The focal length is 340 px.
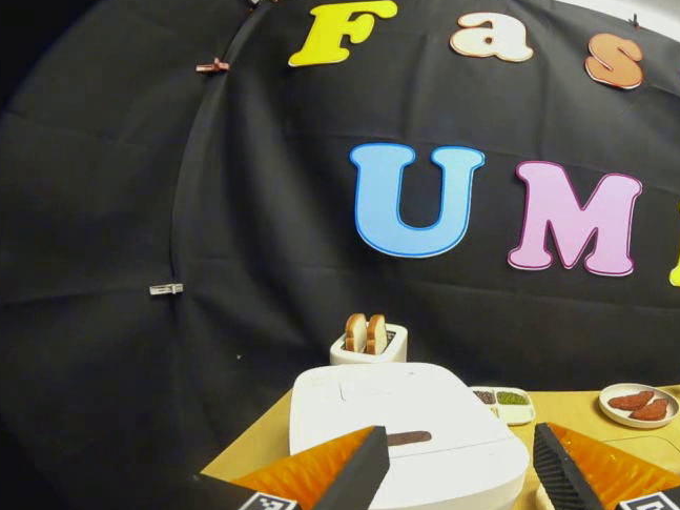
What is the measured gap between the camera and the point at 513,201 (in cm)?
71.0

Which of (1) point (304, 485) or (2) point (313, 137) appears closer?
(1) point (304, 485)

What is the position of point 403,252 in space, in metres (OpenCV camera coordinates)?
(0.151, -0.006, 0.797)

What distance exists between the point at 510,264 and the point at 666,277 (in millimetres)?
463

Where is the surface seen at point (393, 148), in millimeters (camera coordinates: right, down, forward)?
(118, -303, 802)

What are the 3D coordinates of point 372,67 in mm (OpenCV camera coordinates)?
(39, -584, 803)

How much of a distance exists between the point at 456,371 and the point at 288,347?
0.462 metres

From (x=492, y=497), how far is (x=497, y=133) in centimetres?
82.7

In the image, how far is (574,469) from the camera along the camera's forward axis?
7.1 cm

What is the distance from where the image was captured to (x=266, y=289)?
35.65 inches

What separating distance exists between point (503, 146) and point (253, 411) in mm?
1089

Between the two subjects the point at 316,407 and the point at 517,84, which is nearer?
the point at 316,407

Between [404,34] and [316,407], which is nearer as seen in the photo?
[316,407]

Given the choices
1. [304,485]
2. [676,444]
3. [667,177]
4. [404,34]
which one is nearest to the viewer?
[304,485]

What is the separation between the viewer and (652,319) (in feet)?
1.907

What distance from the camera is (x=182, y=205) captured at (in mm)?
887

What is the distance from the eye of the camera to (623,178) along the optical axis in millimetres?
601

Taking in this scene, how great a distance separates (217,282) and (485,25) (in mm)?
1109

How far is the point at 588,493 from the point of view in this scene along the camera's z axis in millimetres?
54

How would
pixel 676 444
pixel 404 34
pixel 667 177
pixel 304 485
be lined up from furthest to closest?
pixel 404 34
pixel 667 177
pixel 676 444
pixel 304 485

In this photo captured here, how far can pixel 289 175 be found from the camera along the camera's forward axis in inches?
34.63

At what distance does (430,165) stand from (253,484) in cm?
80.3

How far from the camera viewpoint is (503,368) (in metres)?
0.722
